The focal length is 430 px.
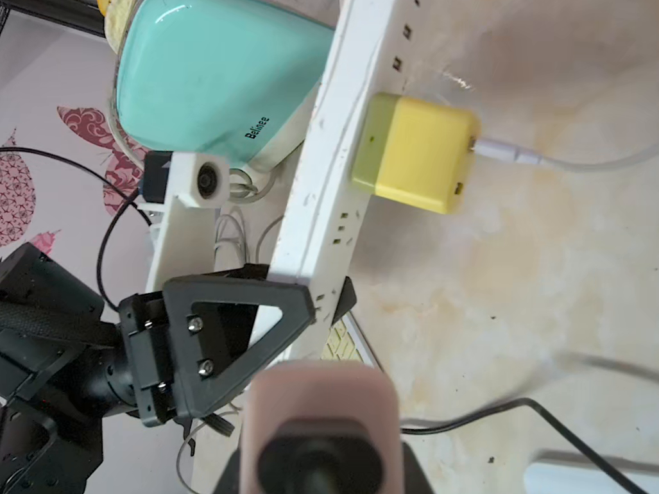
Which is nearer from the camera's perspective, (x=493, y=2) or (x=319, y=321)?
(x=319, y=321)

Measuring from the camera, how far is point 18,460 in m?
0.255

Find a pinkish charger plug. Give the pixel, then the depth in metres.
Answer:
(323, 409), 0.072 metres

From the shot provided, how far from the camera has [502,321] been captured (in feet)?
0.804

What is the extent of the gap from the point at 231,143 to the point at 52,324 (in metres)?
0.268

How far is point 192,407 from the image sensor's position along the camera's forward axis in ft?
0.703

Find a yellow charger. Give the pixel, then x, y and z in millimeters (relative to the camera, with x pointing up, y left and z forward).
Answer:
(419, 153), at (36, -35, 172)

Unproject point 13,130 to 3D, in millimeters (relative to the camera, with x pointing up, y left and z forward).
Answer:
(165, 480, 627)

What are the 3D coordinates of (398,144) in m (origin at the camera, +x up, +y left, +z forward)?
(0.040, -0.027, 0.176)

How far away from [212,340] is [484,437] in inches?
6.22

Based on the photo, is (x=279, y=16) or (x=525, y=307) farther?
(x=279, y=16)

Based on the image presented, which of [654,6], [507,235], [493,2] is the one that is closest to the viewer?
[654,6]

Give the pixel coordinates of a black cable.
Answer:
(579, 441)

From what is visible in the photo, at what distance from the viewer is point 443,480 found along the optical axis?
0.882 feet

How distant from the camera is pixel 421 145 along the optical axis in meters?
0.172

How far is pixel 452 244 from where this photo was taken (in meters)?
0.282

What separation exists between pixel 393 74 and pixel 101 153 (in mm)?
654

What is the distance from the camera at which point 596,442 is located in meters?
0.199

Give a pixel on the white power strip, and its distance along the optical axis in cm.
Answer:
(351,88), 17.9 cm

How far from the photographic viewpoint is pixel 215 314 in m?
0.225

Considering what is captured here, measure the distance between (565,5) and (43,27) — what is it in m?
0.735
